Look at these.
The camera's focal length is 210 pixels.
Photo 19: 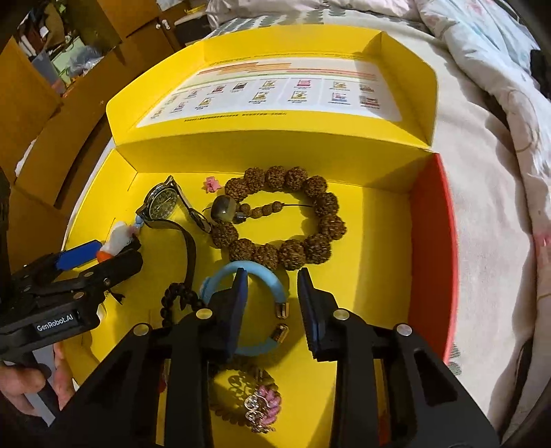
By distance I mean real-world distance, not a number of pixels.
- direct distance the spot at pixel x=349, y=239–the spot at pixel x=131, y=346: 14.6 cm
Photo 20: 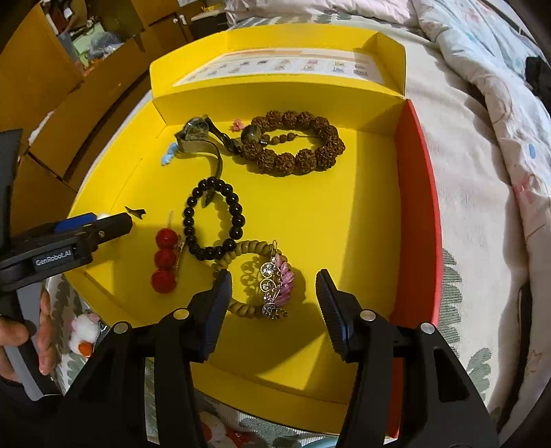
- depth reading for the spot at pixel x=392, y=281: 13.1 cm
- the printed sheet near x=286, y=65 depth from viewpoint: 21.5 cm
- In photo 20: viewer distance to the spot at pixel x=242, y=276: 14.9 cm
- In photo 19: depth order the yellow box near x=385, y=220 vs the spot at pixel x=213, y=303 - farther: the yellow box near x=385, y=220
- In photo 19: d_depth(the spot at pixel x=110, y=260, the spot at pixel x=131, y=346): 6.0 cm
